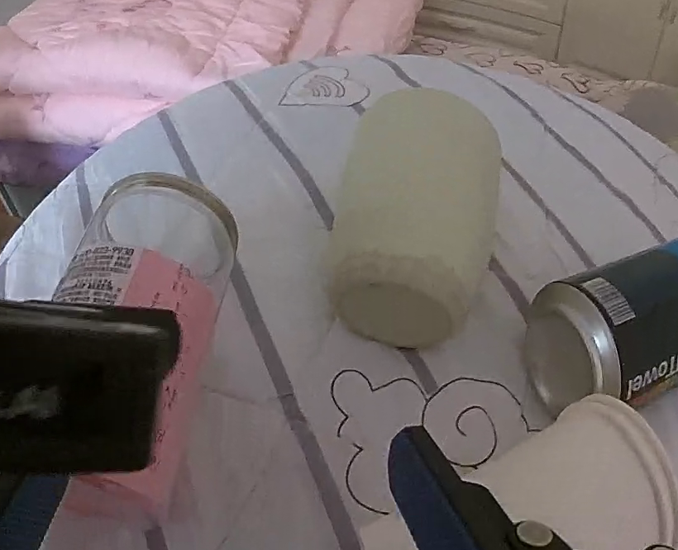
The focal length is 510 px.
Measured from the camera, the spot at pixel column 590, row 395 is 16.0 centimeters away.
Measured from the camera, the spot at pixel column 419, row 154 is 21.3 centimeters away.
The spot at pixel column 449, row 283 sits 19.0 centimeters from the camera.
